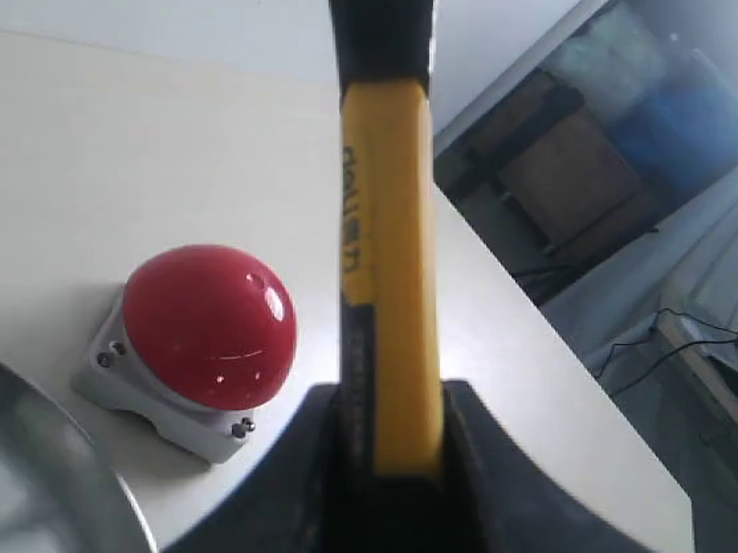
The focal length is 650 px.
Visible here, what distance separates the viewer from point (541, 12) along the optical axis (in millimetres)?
1266

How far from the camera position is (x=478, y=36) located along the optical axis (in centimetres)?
115.0

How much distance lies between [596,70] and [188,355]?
3.446 metres

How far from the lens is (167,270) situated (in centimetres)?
29.6

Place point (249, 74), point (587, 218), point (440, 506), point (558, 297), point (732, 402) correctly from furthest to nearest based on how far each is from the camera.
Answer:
point (587, 218) > point (558, 297) > point (732, 402) > point (249, 74) > point (440, 506)

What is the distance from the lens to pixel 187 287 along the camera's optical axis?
0.949 ft

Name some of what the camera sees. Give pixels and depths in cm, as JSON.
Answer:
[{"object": "red button", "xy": [208, 327], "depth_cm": 28.7}]

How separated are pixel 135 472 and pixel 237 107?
15.42 inches

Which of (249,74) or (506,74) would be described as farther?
(506,74)

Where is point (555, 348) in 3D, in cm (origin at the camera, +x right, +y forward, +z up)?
(22.9, 80.2, -8.8)

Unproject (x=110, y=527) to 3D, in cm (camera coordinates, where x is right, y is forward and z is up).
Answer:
(-9.8, 25.6, -9.5)

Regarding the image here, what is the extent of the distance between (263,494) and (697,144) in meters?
3.426

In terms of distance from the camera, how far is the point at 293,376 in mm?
410

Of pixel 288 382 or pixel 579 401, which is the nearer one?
pixel 288 382

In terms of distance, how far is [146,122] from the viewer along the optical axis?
47.7cm

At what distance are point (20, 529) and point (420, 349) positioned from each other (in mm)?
219

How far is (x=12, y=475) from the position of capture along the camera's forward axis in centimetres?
24.9

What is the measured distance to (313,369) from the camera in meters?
0.428
